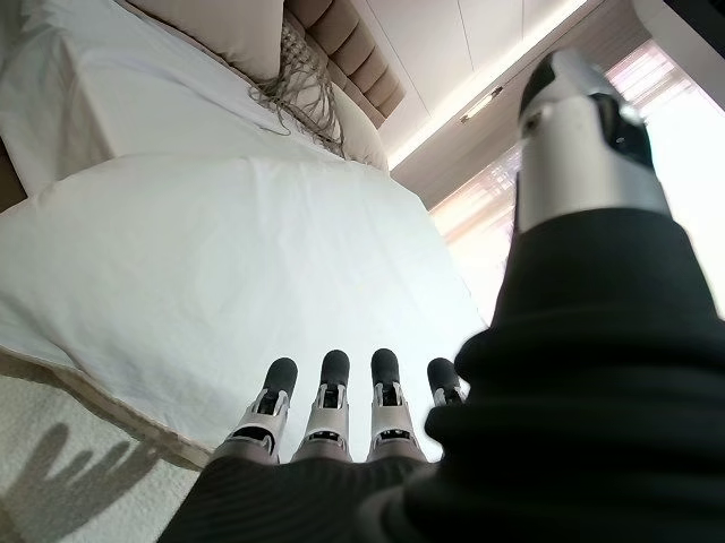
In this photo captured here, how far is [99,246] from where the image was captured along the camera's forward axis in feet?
1.118

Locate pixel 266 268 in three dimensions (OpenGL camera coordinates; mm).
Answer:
(-118, 14, -427)

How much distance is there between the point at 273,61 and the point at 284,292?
1020 mm

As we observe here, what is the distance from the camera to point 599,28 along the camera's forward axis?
233.0 centimetres

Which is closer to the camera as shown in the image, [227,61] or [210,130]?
[210,130]

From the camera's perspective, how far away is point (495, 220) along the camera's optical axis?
3047mm

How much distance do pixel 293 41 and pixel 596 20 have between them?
2.292m

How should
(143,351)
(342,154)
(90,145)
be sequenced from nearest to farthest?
(143,351) < (90,145) < (342,154)

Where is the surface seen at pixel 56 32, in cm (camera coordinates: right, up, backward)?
(-47.4, 38.4, -52.3)

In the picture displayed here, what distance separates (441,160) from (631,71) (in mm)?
1389

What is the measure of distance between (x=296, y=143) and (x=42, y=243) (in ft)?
2.868

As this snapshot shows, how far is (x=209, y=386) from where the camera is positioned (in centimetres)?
32.4

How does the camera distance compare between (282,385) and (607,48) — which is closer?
(282,385)

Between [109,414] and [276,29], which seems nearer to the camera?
[109,414]

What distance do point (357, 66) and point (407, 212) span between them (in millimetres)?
1263

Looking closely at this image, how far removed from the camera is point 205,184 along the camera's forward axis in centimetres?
45.2

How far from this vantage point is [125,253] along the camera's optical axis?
1.138 ft

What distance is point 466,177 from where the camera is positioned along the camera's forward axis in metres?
3.117

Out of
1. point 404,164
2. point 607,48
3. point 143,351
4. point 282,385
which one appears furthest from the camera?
point 404,164

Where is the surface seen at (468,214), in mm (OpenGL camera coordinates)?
(958, 601, -3177)

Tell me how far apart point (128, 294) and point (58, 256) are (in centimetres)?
7.2

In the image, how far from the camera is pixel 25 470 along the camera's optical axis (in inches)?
11.02

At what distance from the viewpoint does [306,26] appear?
1442 mm
